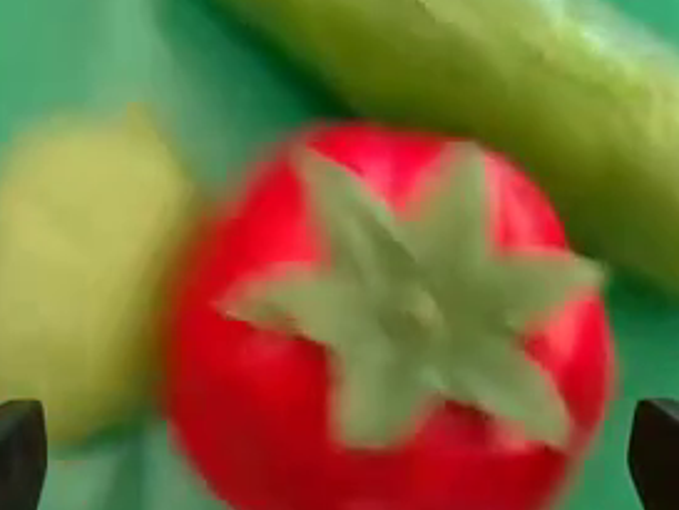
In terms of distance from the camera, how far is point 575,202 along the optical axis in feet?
0.499

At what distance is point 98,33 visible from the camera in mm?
179

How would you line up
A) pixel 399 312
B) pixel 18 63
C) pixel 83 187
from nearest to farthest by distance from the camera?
pixel 399 312, pixel 83 187, pixel 18 63

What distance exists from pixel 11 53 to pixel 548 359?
0.132 metres

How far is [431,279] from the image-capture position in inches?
4.18

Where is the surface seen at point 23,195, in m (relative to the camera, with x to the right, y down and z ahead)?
(-0.050, -0.009, 0.126)

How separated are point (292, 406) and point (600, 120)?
0.077 metres

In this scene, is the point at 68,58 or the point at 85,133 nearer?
the point at 85,133

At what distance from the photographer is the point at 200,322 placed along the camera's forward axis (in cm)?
11.4

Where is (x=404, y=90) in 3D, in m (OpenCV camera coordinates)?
(0.011, -0.029, 0.149)

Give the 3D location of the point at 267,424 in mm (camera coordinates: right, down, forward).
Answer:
(-10, 23, 107)

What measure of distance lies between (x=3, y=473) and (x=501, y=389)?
0.201ft

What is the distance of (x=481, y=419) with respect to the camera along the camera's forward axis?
10.5cm

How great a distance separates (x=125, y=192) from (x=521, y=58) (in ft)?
0.231

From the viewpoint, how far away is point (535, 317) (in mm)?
106

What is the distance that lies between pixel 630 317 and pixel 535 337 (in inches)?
2.86

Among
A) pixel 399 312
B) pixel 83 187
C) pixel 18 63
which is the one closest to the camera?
pixel 399 312

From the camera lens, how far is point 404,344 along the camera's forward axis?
10.5 centimetres

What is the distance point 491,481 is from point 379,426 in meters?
0.017

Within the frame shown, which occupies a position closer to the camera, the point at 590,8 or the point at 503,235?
the point at 503,235

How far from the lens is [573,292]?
0.107m

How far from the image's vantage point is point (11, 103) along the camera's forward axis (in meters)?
0.171

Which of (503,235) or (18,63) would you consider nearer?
(503,235)
